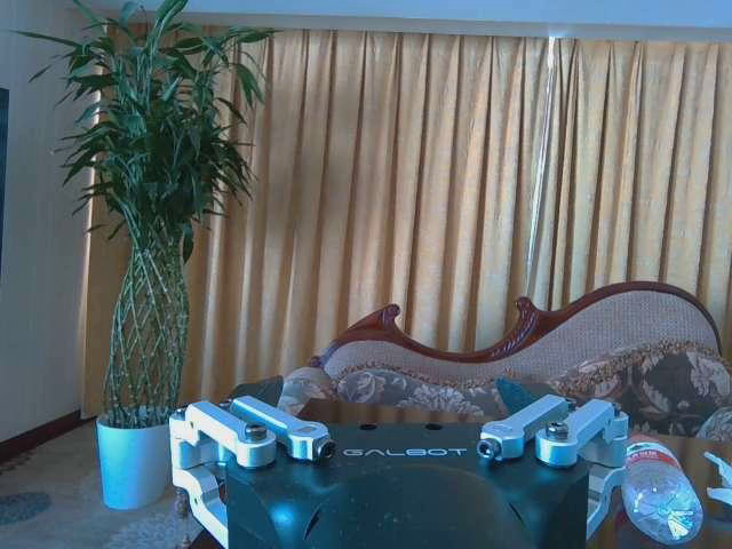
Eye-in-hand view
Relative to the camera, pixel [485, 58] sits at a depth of 243.9 centimeters.
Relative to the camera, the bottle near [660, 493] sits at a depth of 42.9 centimeters.
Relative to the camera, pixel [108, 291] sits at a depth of 261.2 centimeters.
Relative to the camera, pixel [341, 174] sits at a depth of 252.0 centimeters.
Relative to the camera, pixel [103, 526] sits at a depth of 170.3 centimeters.
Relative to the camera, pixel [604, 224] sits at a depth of 243.7 centimeters.
